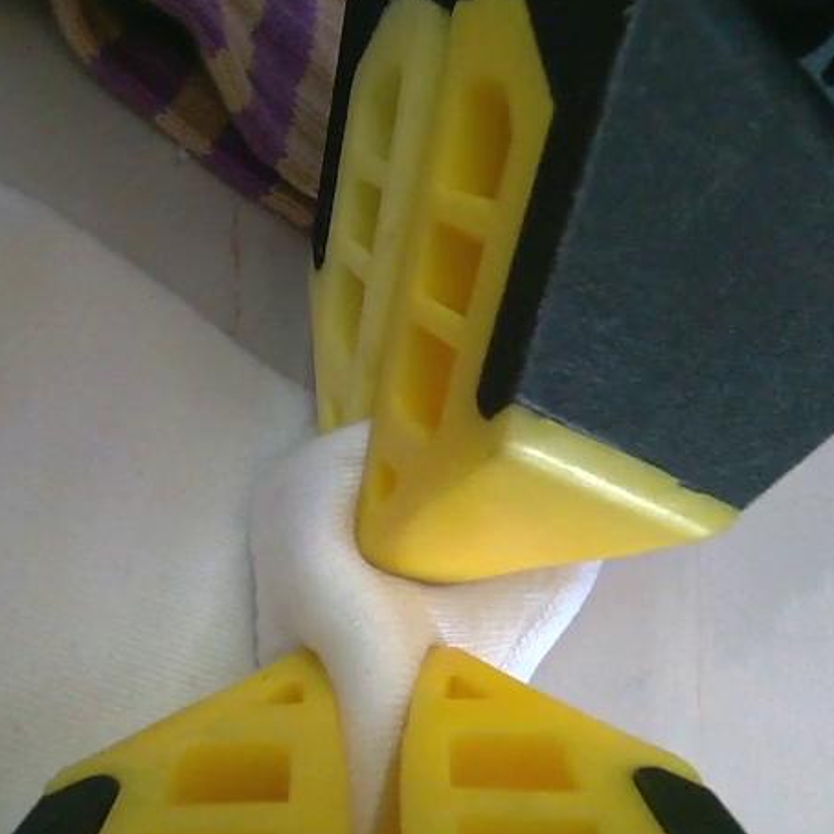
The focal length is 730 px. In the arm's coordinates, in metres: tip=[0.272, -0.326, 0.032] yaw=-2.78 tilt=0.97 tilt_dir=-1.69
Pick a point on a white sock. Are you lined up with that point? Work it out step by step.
White sock: pixel (13, 520)
Spot straight below the gripper: (305, 698)
Error right in the picture ~ -0.043 m
Error up in the picture ~ 0.021 m
Picture right, in the arm's axes = (cos(yaw), sin(yaw)) = (cos(-2.78), sin(-2.78)) = (-0.935, -0.354)
Picture up, in the arm's axes = (-sin(yaw), cos(yaw)) = (0.354, -0.935)
Move = error right * picture right + error up * picture up = -0.043 * (-0.935, -0.354) + 0.021 * (0.354, -0.935) = (0.048, -0.004) m
Target = tip + move = (0.272, -0.326) + (0.048, -0.004) = (0.320, -0.330) m
Length of the move = sqrt(0.048**2 + (-0.004)**2) = 0.048 m
Lined up (within 0.02 m)? 0.048 >= 0.02, so no
